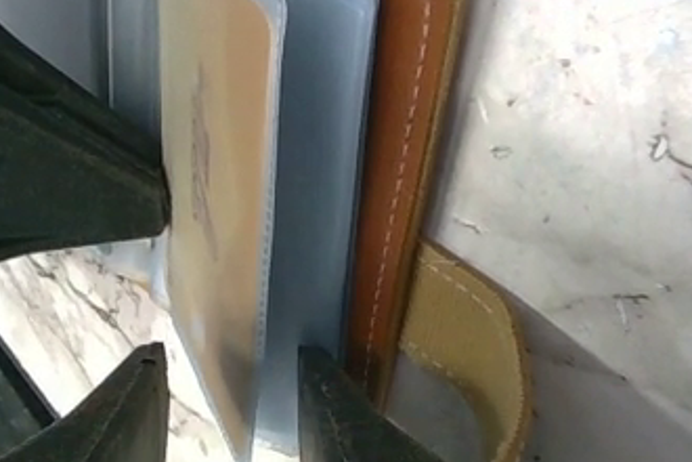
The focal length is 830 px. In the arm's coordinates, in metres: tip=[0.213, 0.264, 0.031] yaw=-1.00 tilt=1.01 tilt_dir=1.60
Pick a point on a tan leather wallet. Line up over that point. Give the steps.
Tan leather wallet: pixel (420, 303)
Going straight down, the gripper lands at: (230, 363)
Gap right in the image ≈ 0.029 m
Gap up in the image ≈ 0.019 m
Image right, in the arm's axes = (cos(yaw), sin(yaw)) = (cos(-1.00), sin(-1.00)) = (0.540, -0.841)
Image up, in the arm's axes = (-sin(yaw), cos(yaw)) = (0.841, 0.540)
Move = gap right × image right + gap up × image up = 0.029 × (0.540, -0.841) + 0.019 × (0.841, 0.540) = (0.032, -0.014) m
New position = tip + move = (0.213, 0.264) + (0.032, -0.014) = (0.245, 0.250) m
Length of the move = √(0.032² + (-0.014)²) = 0.035 m
Lined up before moving (within 0.02 m)? 0.035 ≥ 0.02, so no
